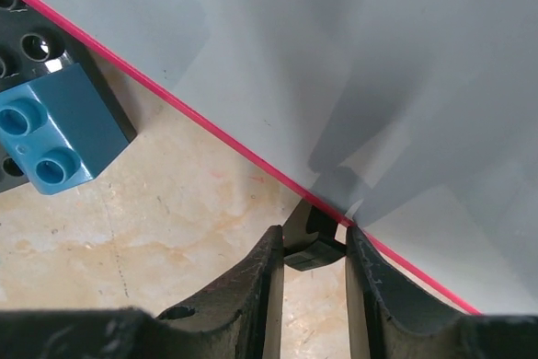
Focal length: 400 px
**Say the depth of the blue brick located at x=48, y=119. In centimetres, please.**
11.1 centimetres

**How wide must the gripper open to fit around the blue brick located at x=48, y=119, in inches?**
1.3 inches

